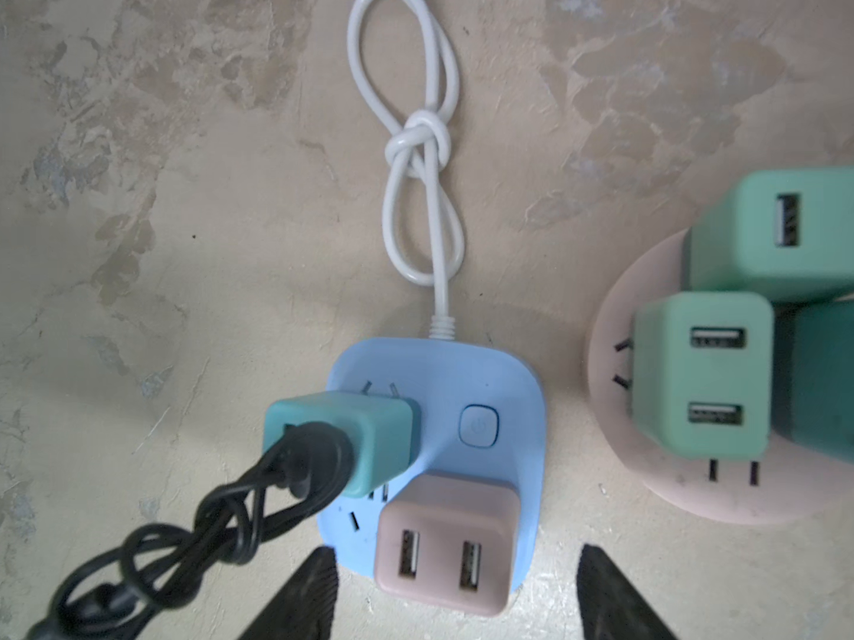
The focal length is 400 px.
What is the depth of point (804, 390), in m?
0.118
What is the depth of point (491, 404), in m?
0.158
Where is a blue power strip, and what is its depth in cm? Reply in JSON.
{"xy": [437, 379], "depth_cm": 16.3}
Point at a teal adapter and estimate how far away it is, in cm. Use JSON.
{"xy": [370, 429], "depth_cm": 12.4}
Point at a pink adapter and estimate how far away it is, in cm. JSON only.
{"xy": [444, 527], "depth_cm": 11.4}
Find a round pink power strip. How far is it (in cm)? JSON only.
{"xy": [683, 493], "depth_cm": 14.2}
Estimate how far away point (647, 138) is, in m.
0.174
